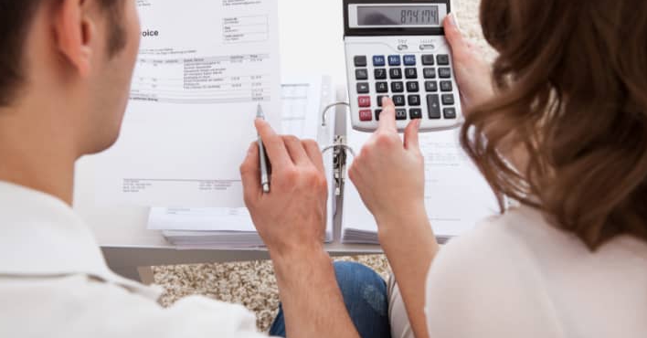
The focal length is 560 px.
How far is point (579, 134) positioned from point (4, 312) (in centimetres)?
34

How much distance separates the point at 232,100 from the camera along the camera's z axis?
22.7 inches

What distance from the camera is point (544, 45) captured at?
1.17 feet

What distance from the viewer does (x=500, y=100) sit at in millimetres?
386

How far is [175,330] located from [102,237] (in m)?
0.30

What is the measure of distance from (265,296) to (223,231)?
0.52 metres

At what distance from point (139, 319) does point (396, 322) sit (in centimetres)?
35

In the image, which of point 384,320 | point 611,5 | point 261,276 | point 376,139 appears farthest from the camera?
point 261,276

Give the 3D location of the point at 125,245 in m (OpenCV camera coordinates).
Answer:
(-0.21, 0.08, 0.59)

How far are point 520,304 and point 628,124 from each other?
0.13 meters

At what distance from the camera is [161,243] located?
592 millimetres

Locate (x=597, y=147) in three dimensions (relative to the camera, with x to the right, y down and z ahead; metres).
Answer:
(0.17, -0.01, 0.35)

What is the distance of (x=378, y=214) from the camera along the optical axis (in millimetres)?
526

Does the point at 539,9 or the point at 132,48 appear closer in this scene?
the point at 539,9

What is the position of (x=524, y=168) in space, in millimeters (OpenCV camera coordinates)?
(151, 0, 419)

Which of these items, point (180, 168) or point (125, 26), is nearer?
point (125, 26)

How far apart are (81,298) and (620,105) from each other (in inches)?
13.0

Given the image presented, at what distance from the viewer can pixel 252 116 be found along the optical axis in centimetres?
57

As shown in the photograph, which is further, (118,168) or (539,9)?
(118,168)

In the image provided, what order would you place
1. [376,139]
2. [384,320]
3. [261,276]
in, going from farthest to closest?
[261,276], [384,320], [376,139]

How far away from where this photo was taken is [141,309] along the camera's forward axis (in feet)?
1.05

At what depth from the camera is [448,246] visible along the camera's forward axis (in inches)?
14.6

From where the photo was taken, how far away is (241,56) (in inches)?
22.6
